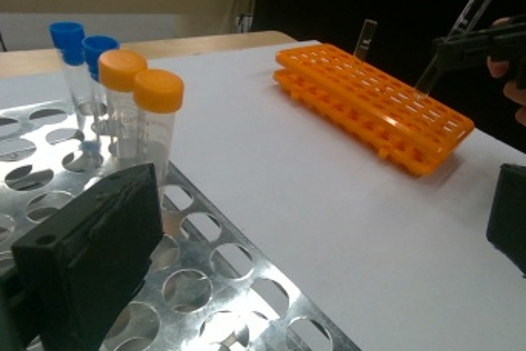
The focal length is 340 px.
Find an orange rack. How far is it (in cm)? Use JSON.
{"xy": [396, 119], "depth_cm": 36.3}
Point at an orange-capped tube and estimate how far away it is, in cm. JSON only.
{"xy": [122, 63], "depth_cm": 15.0}
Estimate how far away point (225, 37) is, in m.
0.61
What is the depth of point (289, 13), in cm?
144.5
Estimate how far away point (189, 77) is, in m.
0.42
